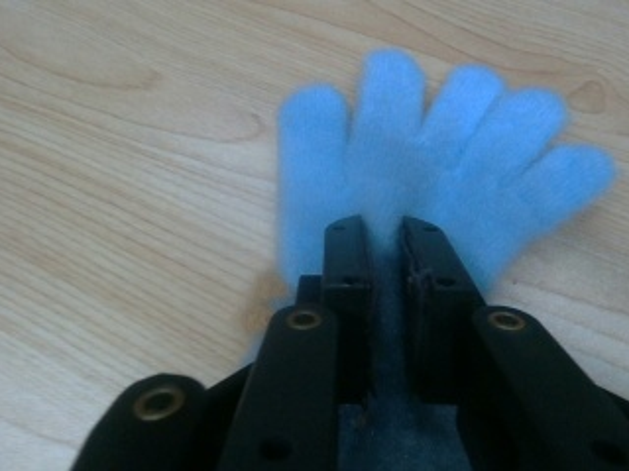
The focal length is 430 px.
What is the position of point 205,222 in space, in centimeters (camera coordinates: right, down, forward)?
(-3.1, -0.4, 12.2)

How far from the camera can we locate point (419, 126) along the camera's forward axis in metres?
0.119

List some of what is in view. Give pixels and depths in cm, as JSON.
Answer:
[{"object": "blue glove", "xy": [433, 165], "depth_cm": 11.2}]

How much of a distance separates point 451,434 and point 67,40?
0.557 ft

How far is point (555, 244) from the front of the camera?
0.112 metres

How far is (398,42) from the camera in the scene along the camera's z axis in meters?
0.144

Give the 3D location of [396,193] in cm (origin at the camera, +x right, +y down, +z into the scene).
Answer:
(2.1, -1.1, 10.8)

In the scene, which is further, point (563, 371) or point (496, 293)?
point (496, 293)

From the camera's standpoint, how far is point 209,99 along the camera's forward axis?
5.46 inches

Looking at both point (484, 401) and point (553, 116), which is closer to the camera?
point (484, 401)

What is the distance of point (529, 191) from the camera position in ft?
0.339

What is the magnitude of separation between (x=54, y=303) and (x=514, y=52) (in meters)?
0.160

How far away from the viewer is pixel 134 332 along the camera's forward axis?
11.2 cm

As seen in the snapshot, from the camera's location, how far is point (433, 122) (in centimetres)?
11.8

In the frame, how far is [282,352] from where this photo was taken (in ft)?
0.212

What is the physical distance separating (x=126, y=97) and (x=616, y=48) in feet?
0.540

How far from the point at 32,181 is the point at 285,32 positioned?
9.3 cm

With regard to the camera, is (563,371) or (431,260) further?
(431,260)
